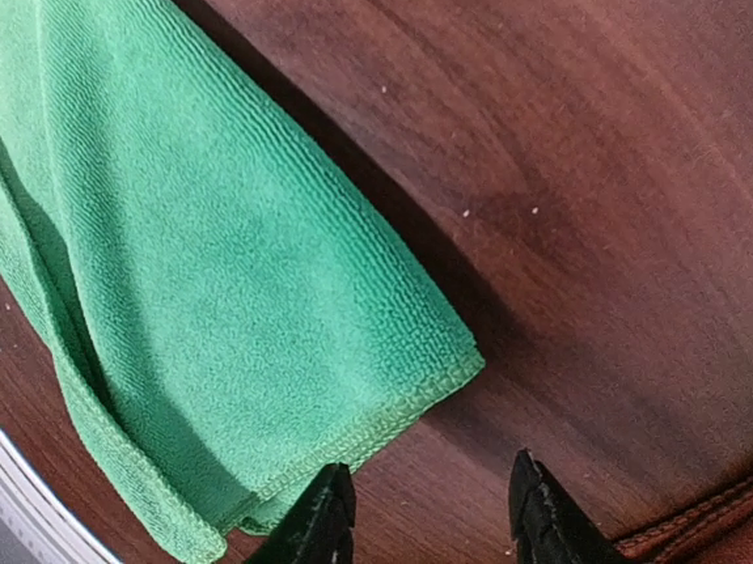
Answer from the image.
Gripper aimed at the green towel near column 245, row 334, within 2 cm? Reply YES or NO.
NO
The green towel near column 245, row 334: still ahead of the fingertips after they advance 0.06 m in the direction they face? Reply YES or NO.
NO
